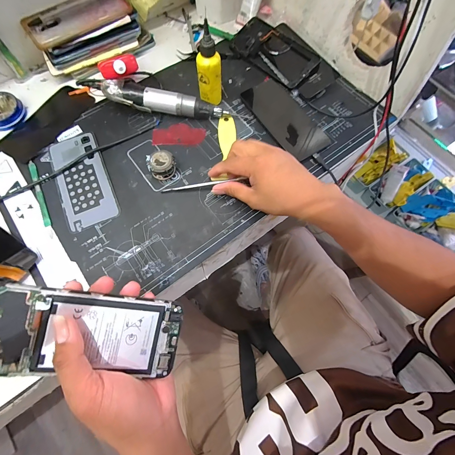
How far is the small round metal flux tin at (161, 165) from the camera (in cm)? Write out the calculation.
Edges: (161, 150), (161, 180)
Real span across the line of sight ≈ 4.6 cm
Apparent span = 180 - 150 = 30 px
Focal length ≈ 240 px
Distance = focal length · real span / apparent span = 240 · 4.6 / 30 = 36.8 cm
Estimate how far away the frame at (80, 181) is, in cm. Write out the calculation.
Edges: (67, 139), (97, 223)
Real span across the line of sight ≈ 13.6 cm
Apparent span = √((97 - 67)² + (223 - 139)²) = 89 px
Distance = focal length · real span / apparent span = 240 · 13.6 / 89 = 36.7 cm
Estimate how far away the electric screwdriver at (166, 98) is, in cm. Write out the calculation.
Edges: (100, 87), (229, 116)
Real span across the line of sight ≈ 21.3 cm
Apparent span = √((229 - 100)² + (116 - 87)²) = 132 px
Distance = focal length · real span / apparent span = 240 · 21.3 / 132 = 38.7 cm
